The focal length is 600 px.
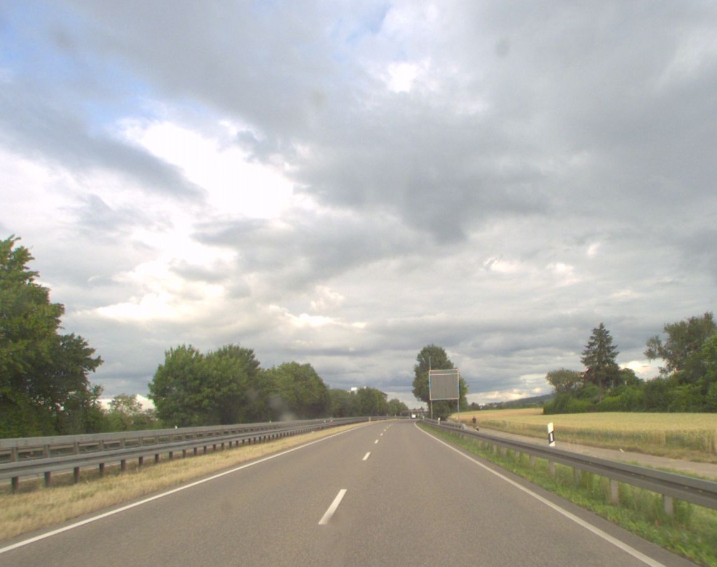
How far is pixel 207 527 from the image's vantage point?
25.2ft

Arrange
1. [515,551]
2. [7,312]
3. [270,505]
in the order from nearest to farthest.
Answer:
[515,551], [270,505], [7,312]

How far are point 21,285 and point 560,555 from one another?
105 feet

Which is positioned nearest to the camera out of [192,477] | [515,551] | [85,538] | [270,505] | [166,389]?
[515,551]

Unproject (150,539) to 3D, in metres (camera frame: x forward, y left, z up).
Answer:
(6.93, 2.55, -3.06)

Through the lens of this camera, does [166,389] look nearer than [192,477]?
No

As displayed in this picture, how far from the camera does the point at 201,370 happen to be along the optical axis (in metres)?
62.9

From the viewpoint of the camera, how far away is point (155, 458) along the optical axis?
2202 cm

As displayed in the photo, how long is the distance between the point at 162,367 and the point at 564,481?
59874 mm

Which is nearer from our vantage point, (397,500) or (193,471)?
(397,500)

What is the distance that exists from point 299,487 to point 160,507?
10.5 feet

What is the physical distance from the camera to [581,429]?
135 feet

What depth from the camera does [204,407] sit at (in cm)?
6511

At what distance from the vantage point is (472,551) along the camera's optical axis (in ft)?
19.4

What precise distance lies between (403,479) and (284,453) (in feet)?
36.8

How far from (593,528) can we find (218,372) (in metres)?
59.7

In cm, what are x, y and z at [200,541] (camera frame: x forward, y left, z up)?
(678, 190, -303)

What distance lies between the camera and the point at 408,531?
7.09 metres

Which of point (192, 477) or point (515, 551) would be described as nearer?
point (515, 551)

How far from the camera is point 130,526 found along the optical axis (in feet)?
25.9

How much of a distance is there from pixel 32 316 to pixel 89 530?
2641 centimetres

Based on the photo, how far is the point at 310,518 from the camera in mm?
8226

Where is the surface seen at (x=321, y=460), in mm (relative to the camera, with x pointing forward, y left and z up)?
(19229, 1243, -5780)
